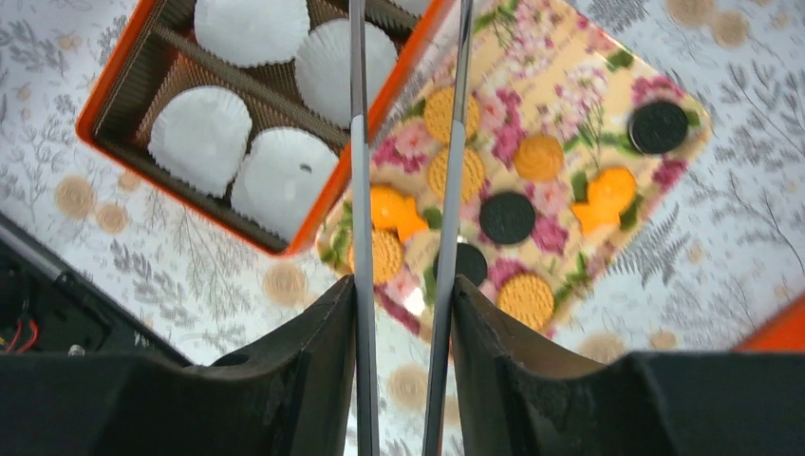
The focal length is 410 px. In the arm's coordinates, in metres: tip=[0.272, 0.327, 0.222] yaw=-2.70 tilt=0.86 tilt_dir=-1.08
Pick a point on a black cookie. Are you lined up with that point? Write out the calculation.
Black cookie: pixel (507, 218)
Going straight down, the gripper lands at: (420, 249)
Gap right in the picture ≈ 0.072 m
Gap up in the picture ≈ 0.027 m
Picture right, in the arm's axes = (cos(yaw), sin(yaw)) = (cos(-2.70), sin(-2.70)) = (-0.904, -0.427)
Picture up, in the arm's axes = (-sin(yaw), cos(yaw)) = (0.427, -0.904)
Move = gap right × picture right + gap up × picture up = 0.072 × (-0.904, -0.427) + 0.027 × (0.427, -0.904) = (-0.054, -0.055) m
New position = tip + move = (0.272, 0.327) + (-0.054, -0.055) = (0.218, 0.272) m
Length of the move = √((-0.054)² + (-0.055)²) = 0.077 m
Lined up (within 0.02 m)? 0.077 ≥ 0.02, so no
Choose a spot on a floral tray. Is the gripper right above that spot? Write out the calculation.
Floral tray: pixel (560, 85)
Going straight down, the gripper lands at: (420, 249)
Gap right in the picture ≈ 0.119 m
Gap up in the picture ≈ 0.140 m
Picture right, in the arm's axes = (cos(yaw), sin(yaw)) = (cos(-2.70), sin(-2.70)) = (-0.904, -0.427)
Picture up, in the arm's axes = (-sin(yaw), cos(yaw)) = (0.427, -0.904)
Move = gap right × picture right + gap up × picture up = 0.119 × (-0.904, -0.427) + 0.140 × (0.427, -0.904) = (-0.048, -0.177) m
New position = tip + move = (0.272, 0.327) + (-0.048, -0.177) = (0.224, 0.150) m
Length of the move = √((-0.048)² + (-0.177)²) = 0.183 m
Lined up (within 0.02 m)? 0.183 ≥ 0.02, so no
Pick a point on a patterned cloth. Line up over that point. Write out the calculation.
Patterned cloth: pixel (708, 273)
Going straight down, the gripper lands at: (420, 249)
Gap right in the picture ≈ 0.250 m
Gap up in the picture ≈ -0.021 m
Picture right, in the arm's axes = (cos(yaw), sin(yaw)) = (cos(-2.70), sin(-2.70)) = (-0.904, -0.427)
Picture up, in the arm's axes = (-sin(yaw), cos(yaw)) = (0.427, -0.904)
Move = gap right × picture right + gap up × picture up = 0.250 × (-0.904, -0.427) + (-0.021) × (0.427, -0.904) = (-0.235, -0.088) m
New position = tip + move = (0.272, 0.327) + (-0.235, -0.088) = (0.037, 0.239) m
Length of the move = √((-0.235)² + (-0.088)²) = 0.251 m
Lined up before the move (within 0.02 m)? 0.251 ≥ 0.02, so no
